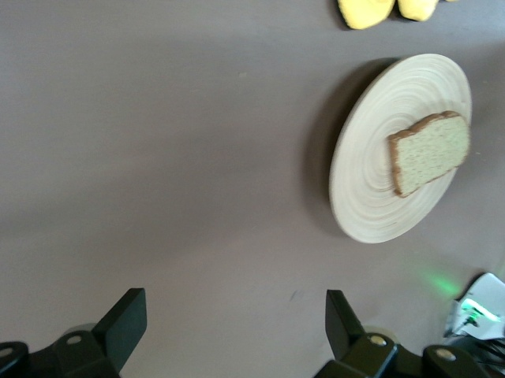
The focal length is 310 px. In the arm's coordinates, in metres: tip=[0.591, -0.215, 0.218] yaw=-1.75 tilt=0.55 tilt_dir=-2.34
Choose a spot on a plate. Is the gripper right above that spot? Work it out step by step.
Plate: pixel (421, 86)
Where the gripper would land: (157, 184)
Gap right in the picture ≈ 0.392 m
Gap up in the picture ≈ 0.091 m
Picture right, in the arm's axes = (cos(yaw), sin(yaw)) = (cos(-1.75), sin(-1.75)) = (-0.178, -0.984)
Picture up, in the arm's axes = (-sin(yaw), cos(yaw)) = (0.984, -0.178)
Move = gap right × picture right + gap up × picture up = 0.392 × (-0.178, -0.984) + 0.091 × (0.984, -0.178) = (0.020, -0.402) m
Goal = tip + move = (0.591, -0.215) + (0.020, -0.402) = (0.611, -0.617) m
Distance to move = √(0.020² + (-0.402)²) = 0.402 m
Lined up (within 0.02 m)? 0.402 ≥ 0.02, so no
